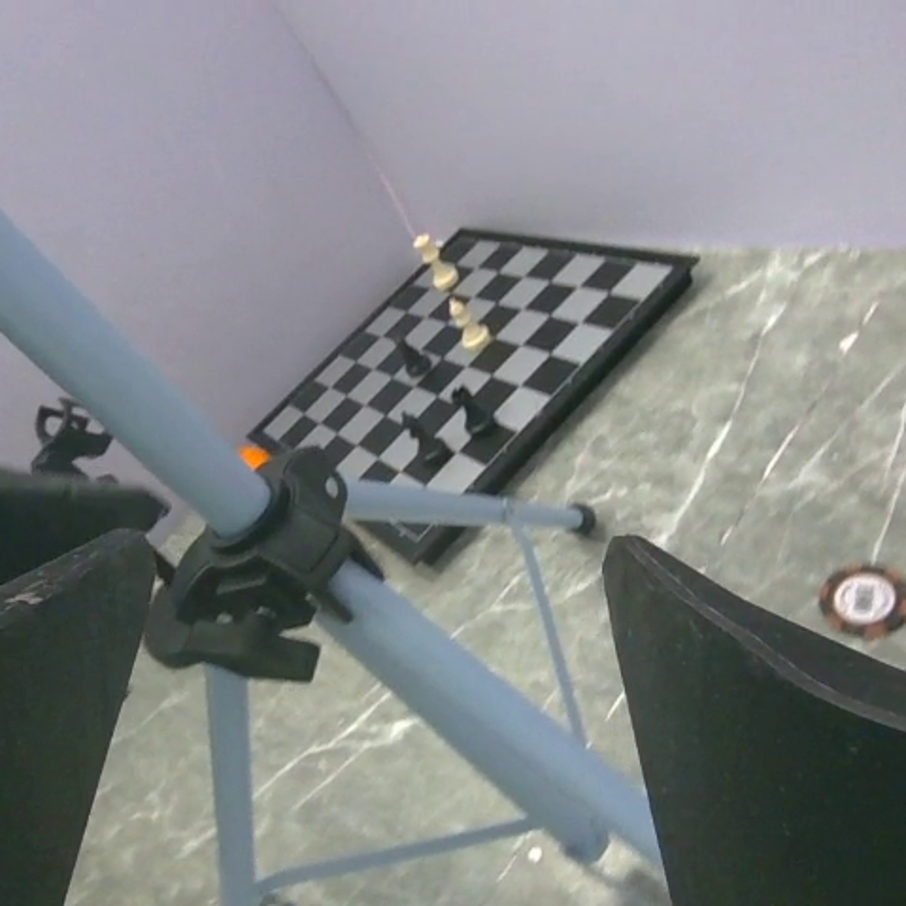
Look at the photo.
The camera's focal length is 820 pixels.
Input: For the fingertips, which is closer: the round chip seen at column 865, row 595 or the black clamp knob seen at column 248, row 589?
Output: the black clamp knob
